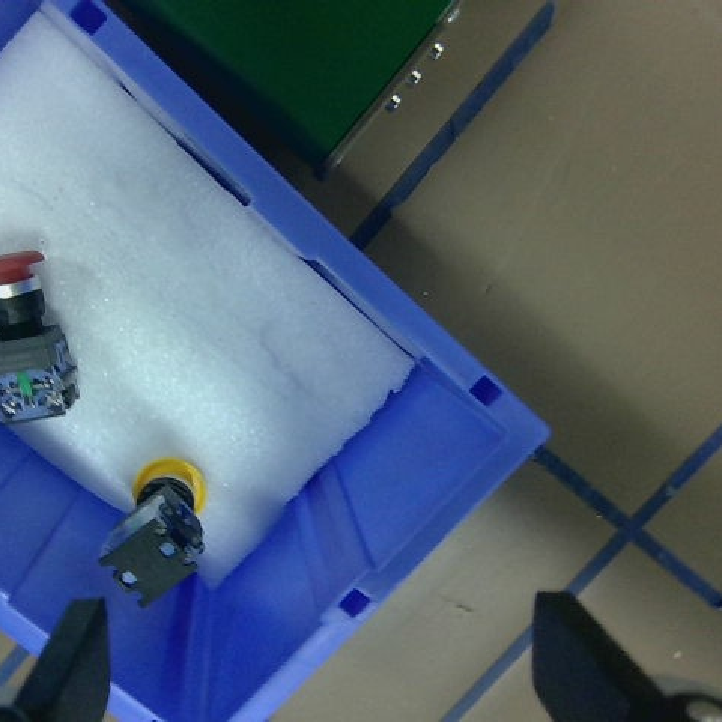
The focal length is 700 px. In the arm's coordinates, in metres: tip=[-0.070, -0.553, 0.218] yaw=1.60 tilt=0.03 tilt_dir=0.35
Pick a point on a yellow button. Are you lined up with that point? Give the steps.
Yellow button: pixel (157, 537)
Where the gripper would land: (284, 417)
Offset right in the picture: about -0.057 m
Offset up in the picture: about -0.034 m
Picture right, in the arm's axes = (cos(yaw), sin(yaw)) = (cos(1.60), sin(1.60)) = (-0.029, 1.000)
Picture up, in the arm's axes = (-sin(yaw), cos(yaw)) = (-1.000, -0.029)
Move = offset right * picture right + offset up * picture up = -0.057 * (-0.029, 1.000) + (-0.034) * (-1.000, -0.029) = (0.036, -0.056) m
New position = tip + move = (-0.070, -0.553) + (0.036, -0.056) = (-0.034, -0.609) m
Distance to move = sqrt(0.036^2 + (-0.056)^2) = 0.067 m
Lined up (within 0.02 m)? 0.067 >= 0.02, so no
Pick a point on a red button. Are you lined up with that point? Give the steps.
Red button: pixel (14, 337)
Where the gripper would land: (284, 417)
Offset right in the picture: about -0.128 m
Offset up in the picture: about 0.049 m
Picture right, in the arm's axes = (cos(yaw), sin(yaw)) = (cos(1.60), sin(1.60)) = (-0.029, 1.000)
Picture up, in the arm's axes = (-sin(yaw), cos(yaw)) = (-1.000, -0.029)
Move = offset right * picture right + offset up * picture up = -0.128 * (-0.029, 1.000) + 0.049 * (-1.000, -0.029) = (-0.045, -0.129) m
New position = tip + move = (-0.070, -0.553) + (-0.045, -0.129) = (-0.115, -0.682) m
Distance to move = sqrt((-0.045)^2 + (-0.129)^2) = 0.137 m
Lined up (within 0.02 m)? 0.137 >= 0.02, so no
